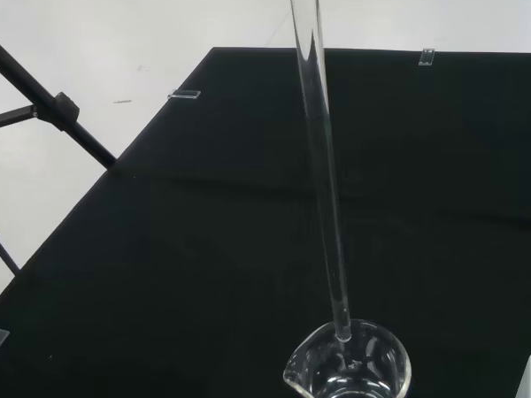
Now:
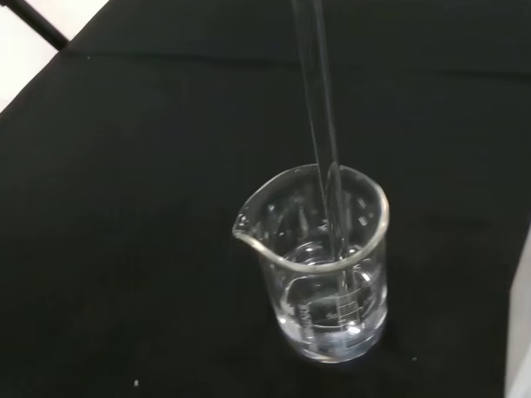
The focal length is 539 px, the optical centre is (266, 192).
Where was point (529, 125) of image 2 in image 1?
[519, 266]
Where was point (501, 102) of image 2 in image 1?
[495, 242]
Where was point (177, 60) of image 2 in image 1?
[212, 184]
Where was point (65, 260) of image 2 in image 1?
[120, 376]
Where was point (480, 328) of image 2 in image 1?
out of view
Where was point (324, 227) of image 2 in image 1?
[353, 366]
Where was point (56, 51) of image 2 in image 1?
[105, 169]
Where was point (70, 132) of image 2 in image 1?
[119, 250]
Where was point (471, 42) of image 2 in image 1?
[467, 183]
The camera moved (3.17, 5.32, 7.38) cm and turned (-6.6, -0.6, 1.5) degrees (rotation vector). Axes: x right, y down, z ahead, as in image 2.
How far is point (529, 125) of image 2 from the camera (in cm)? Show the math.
Same point in image 1: (519, 266)
Lens distortion: small
Without the rotation = (519, 266) rotated by (6.6, 0.6, -1.5) degrees = (525, 197)
Shift in y = 197 - 125 = 72 px
Pixels from centre = 197 - 192 = 5 px
Depth = (focal length × move down - pixels from centre × move ahead) / shift = (539 × 5.32 - 5 × 7.38) / 72 = (2867.48 - 36.9) / 72 = 2830.58 / 72 = 39.3 cm
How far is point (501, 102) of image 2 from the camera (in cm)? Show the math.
Same point in image 1: (495, 242)
Lens distortion: small
Without the rotation = (495, 242) rotated by (6.6, 0.6, -1.5) degrees = (501, 174)
Shift in y = 174 - 102 = 72 px
Pixels from centre = 174 - 192 = -18 px
Depth = (focal length × move down - pixels from centre × move ahead) / shift = (539 × 5.32 - (-18) × 7.38) / 72 = (2867.48 - (-132.84)) / 72 = 3000.32 / 72 = 41.7 cm
